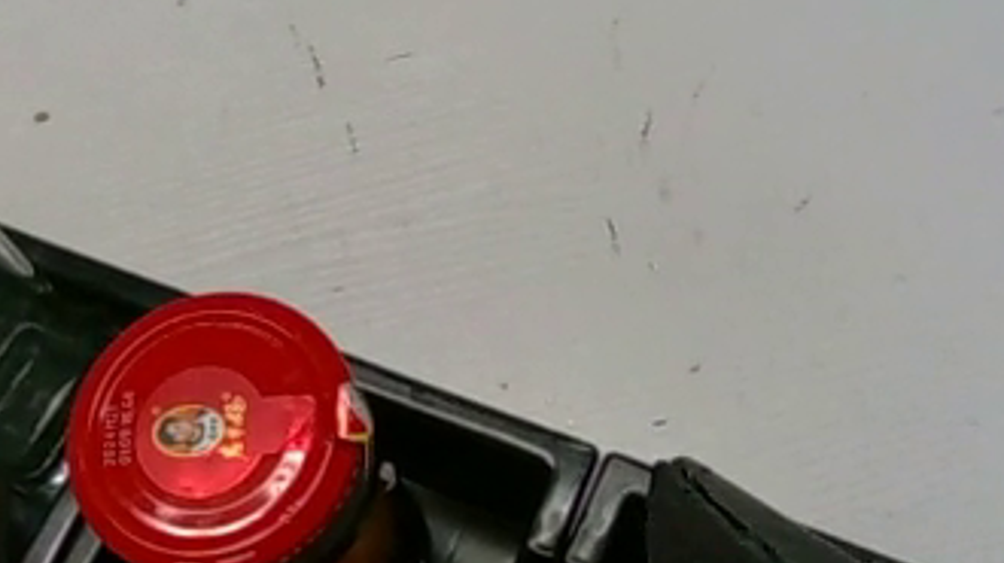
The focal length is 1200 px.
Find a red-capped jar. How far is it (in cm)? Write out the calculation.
Pixel: (229, 473)
Edges: (108, 550), (371, 423)
Size in pixels = sqrt((371 - 108)^2 + (550 - 423)^2) = 292 px
Real size ≈ 6.1 cm
Depth = focal length * real size / size in pixels = 1200 * 6.1 / 292 = 25.1 cm
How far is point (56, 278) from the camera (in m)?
0.34
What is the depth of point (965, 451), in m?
0.36
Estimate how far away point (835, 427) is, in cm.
37.3
